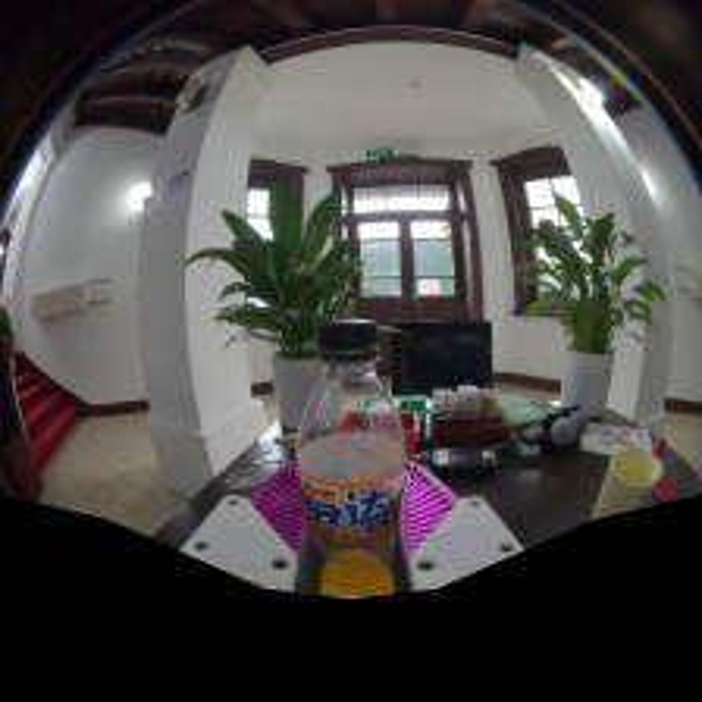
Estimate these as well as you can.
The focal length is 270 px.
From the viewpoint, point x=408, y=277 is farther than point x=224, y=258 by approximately 125.0 inches.
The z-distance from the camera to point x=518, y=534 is 8.4 inches.
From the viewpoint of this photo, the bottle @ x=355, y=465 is 3.9 inches away.
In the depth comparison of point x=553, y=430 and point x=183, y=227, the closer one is point x=553, y=430.
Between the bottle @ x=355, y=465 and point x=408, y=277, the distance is 151.1 inches.
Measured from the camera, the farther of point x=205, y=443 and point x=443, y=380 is point x=205, y=443.
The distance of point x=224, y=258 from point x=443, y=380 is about 32.7 inches.
